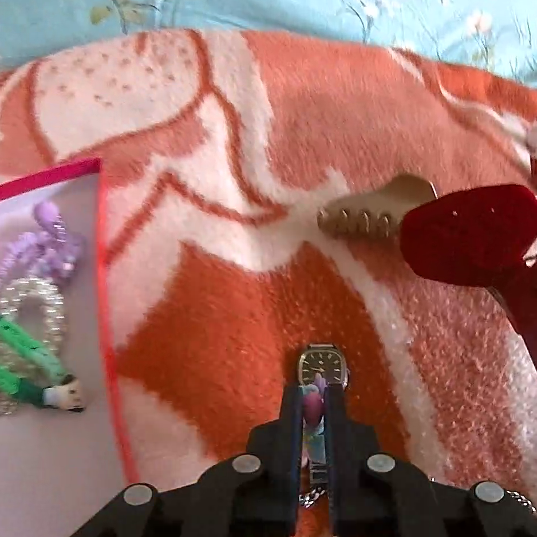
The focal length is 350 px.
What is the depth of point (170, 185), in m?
0.259
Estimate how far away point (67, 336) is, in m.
0.165
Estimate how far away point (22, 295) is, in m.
0.153
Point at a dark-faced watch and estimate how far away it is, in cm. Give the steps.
Location: (323, 359)
Opposite edges: (298, 363), (347, 366)
Apparent span = √((347 - 298)² + (366 - 363)²) = 49 px
Actual span ≈ 3.0 cm
Distance from the camera = focal length × actual span / apparent span = 350 × 3.0 / 49 = 21.4 cm
